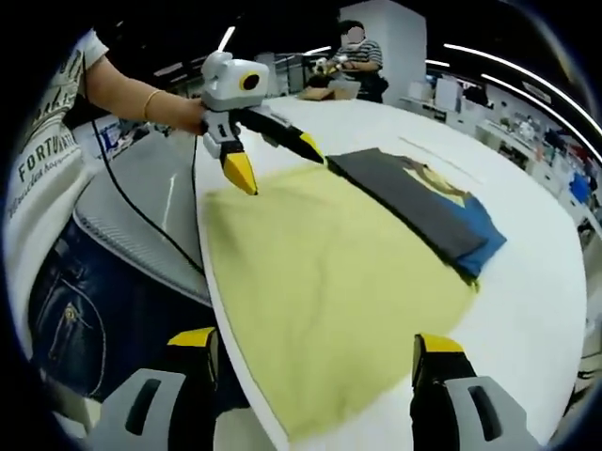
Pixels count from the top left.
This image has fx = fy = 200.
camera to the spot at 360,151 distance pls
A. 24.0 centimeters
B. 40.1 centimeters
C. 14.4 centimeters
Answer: B
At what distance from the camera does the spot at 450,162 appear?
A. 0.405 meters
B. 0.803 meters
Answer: A
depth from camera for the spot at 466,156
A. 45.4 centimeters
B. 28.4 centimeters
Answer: A
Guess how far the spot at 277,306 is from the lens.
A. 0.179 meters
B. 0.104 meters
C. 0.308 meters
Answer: A
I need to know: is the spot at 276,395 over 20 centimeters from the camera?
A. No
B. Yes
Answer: A
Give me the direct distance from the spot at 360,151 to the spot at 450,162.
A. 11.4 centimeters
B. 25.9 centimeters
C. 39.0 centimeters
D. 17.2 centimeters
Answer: B
